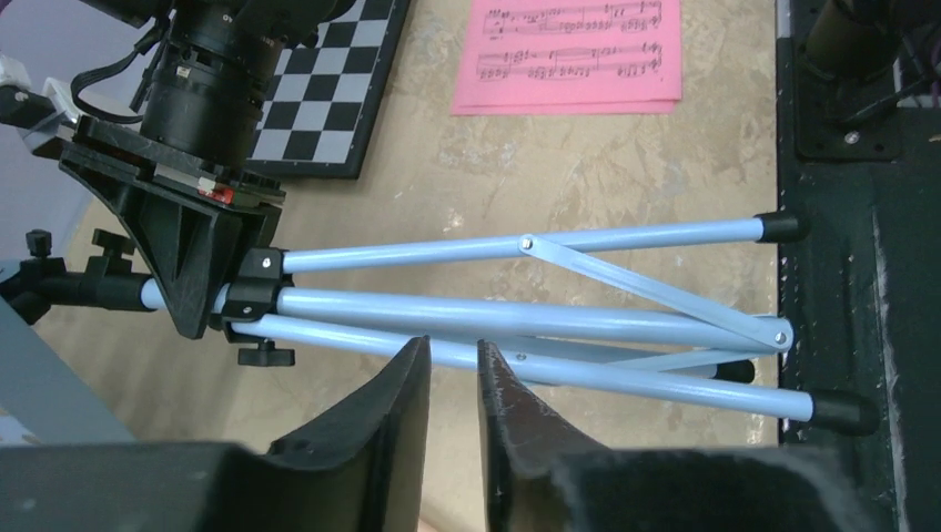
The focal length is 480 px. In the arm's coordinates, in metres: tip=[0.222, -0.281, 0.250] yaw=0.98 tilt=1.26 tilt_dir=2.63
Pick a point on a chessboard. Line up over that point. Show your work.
Chessboard: pixel (331, 77)
Going straight down, the gripper lands at: (541, 423)
Gap right in the image ≈ -0.199 m
Gap up in the image ≈ 0.348 m
Image right, in the arm's axes = (cos(yaw), sin(yaw)) = (cos(0.98), sin(0.98)) = (0.557, 0.830)
Image up, in the arm's axes = (-sin(yaw), cos(yaw)) = (-0.830, 0.557)
Move = gap right · image right + gap up · image up = -0.199 · (0.557, 0.830) + 0.348 · (-0.830, 0.557) = (-0.400, 0.029) m
Goal = tip + move = (0.222, -0.281) + (-0.400, 0.029) = (-0.178, -0.252) m
Length of the move = √((-0.400)² + 0.029²) = 0.401 m
Already lined up (within 0.02 m)? 0.401 ≥ 0.02, so no
